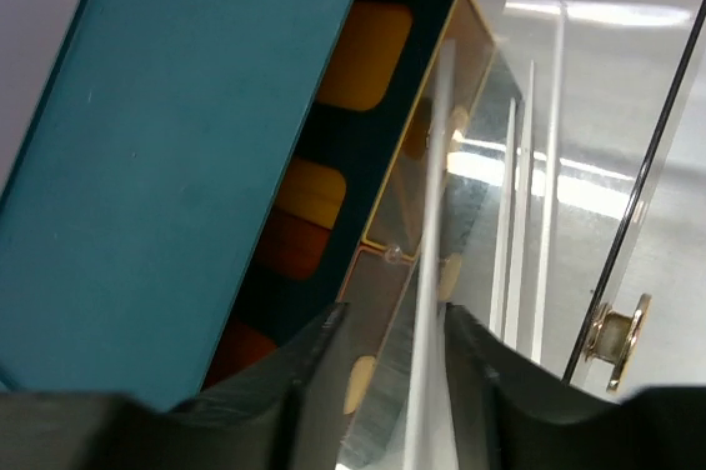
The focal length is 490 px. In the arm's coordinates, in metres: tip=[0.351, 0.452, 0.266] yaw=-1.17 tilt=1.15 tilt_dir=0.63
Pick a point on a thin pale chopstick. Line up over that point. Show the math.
Thin pale chopstick: at (434, 235)
Spot straight below the gripper: (554, 346)
Error right in the picture ≈ -0.067 m
Error up in the picture ≈ 0.078 m
Picture right, in the arm's axes = (cos(yaw), sin(yaw)) = (cos(-1.17), sin(-1.17)) = (0.390, -0.921)
Picture up, in the arm's axes = (-sin(yaw), cos(yaw)) = (0.921, 0.390)
Move = error right × picture right + error up × picture up = -0.067 × (0.390, -0.921) + 0.078 × (0.921, 0.390) = (0.046, 0.092) m
Goal = tip + move = (0.351, 0.452) + (0.046, 0.092) = (0.397, 0.544) m
Length of the move = √(0.046² + 0.092²) = 0.103 m
Lined up to begin with (within 0.02 m)? 0.103 ≥ 0.02, so no
